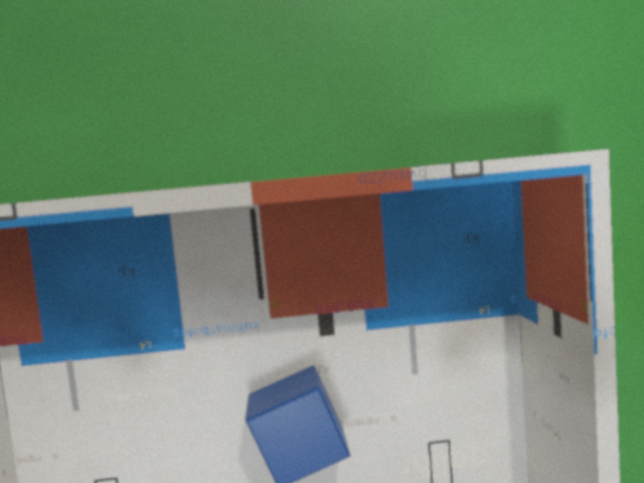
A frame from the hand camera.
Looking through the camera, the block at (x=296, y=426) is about 8.8 inches away.
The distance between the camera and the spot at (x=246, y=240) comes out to 9.6 inches.
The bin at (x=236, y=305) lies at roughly 9.7 inches from the camera.
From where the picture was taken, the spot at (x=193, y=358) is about 9.7 inches away.
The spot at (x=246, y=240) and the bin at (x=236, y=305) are 1.1 inches apart.
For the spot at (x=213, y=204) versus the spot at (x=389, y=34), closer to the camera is the spot at (x=213, y=204).
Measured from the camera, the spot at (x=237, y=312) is 9.7 inches away.
